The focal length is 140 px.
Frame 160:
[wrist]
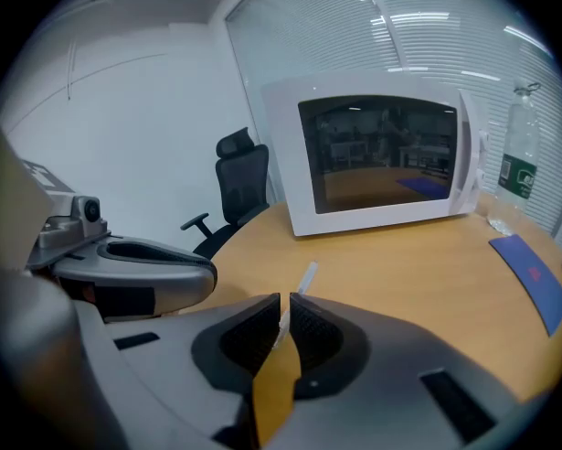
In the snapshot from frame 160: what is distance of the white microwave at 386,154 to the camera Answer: roughly 15.2 centimeters
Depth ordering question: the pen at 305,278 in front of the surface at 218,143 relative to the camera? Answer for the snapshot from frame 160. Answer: yes
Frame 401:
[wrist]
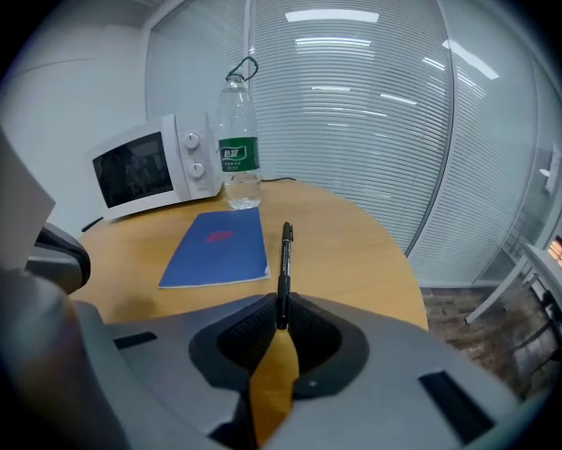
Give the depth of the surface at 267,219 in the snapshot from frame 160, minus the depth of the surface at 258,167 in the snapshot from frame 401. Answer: 7.0 centimeters
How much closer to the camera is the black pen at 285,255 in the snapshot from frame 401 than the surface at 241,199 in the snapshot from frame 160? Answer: 88.1 centimeters
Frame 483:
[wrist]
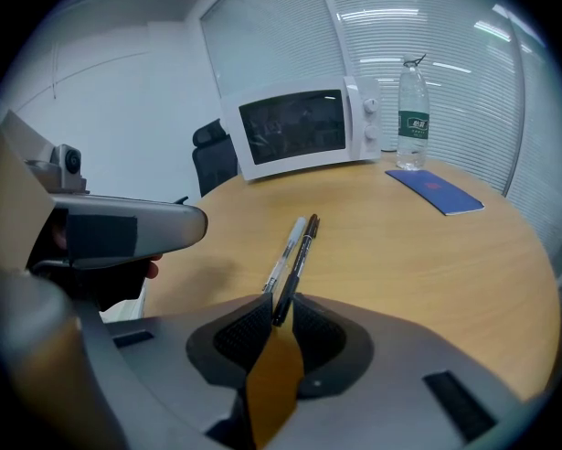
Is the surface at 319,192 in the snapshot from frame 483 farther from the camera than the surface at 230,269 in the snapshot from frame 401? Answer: yes
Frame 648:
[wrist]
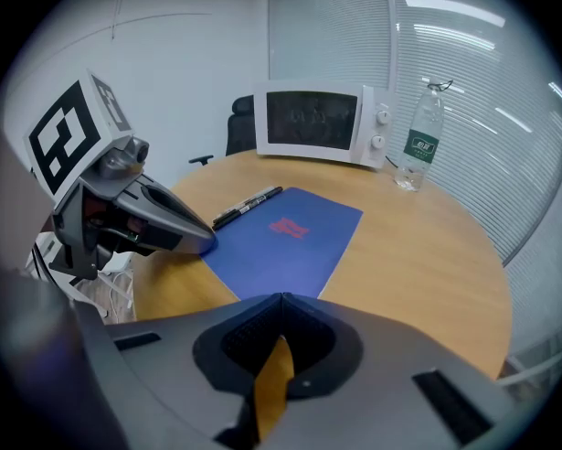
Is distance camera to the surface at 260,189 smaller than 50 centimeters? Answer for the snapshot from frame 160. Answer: no
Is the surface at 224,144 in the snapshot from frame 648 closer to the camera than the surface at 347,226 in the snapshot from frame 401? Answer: no
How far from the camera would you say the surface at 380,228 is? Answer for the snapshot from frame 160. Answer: roughly 22.9 centimeters
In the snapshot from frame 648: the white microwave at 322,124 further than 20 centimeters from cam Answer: yes
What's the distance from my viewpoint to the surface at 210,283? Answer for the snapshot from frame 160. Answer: roughly 8.4 centimeters
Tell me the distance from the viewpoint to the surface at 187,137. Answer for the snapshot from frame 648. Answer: roughly 102.5 centimeters
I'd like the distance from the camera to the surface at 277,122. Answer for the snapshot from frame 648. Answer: roughly 37.9 centimeters
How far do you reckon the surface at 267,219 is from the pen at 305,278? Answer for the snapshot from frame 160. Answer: roughly 22.0 centimeters
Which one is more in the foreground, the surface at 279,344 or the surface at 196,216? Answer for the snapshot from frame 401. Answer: the surface at 279,344
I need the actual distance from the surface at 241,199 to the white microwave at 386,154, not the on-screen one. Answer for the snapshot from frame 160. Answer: roughly 99.4 centimeters
